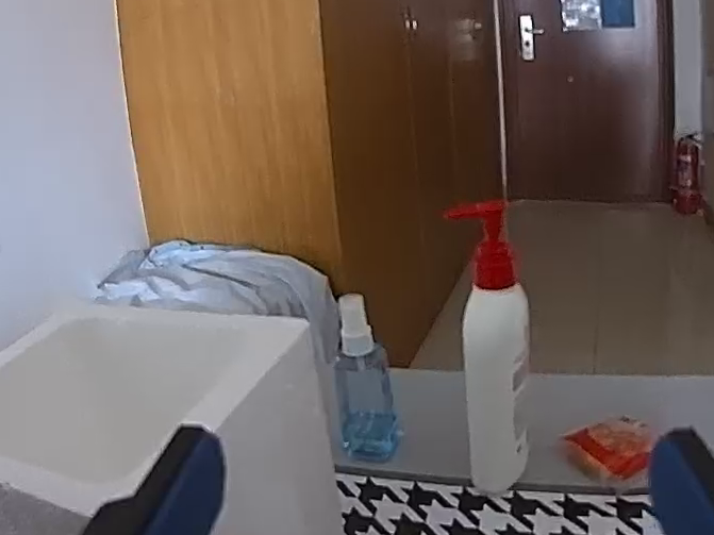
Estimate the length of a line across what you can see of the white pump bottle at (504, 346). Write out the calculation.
Real size ≈ 4.3 cm
Opposite edges: (462, 350), (530, 344)
Size in the image = √((530 - 462)² + (350 - 344)²) = 68 px
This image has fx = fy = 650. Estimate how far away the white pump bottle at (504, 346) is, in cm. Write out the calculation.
Distance from the camera = focal length × real size / size in the image = 650 × 4.3 / 68 = 41.1 cm
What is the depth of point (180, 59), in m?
1.493
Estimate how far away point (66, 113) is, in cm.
135.6
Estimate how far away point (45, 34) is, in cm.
125.2
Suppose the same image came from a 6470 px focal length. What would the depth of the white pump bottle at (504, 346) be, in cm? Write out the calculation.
Distance from the camera = focal length × real size / size in the image = 6470 × 4.3 / 68 = 409.1 cm
